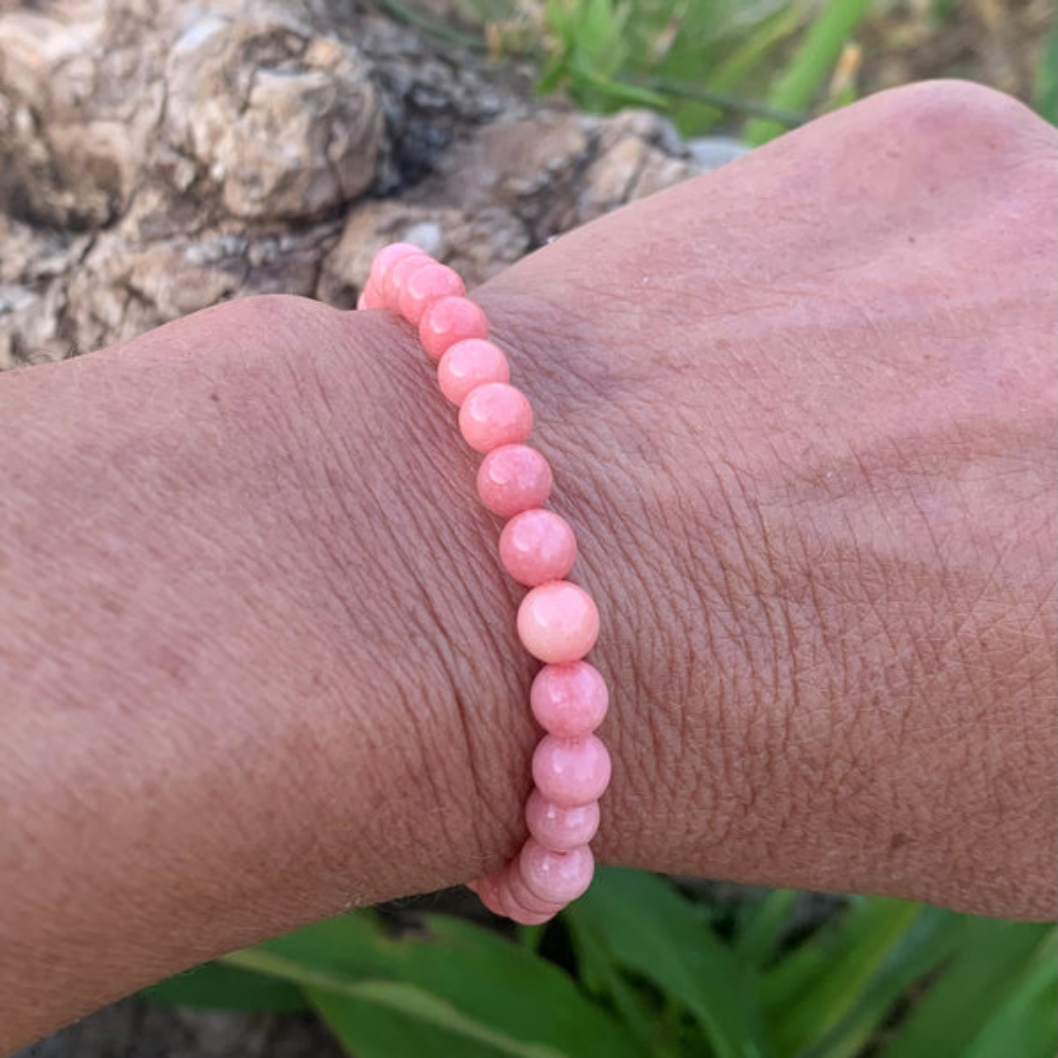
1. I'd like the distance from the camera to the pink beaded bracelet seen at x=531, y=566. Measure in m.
0.160 metres.
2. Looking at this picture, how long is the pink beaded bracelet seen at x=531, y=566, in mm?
61 millimetres.
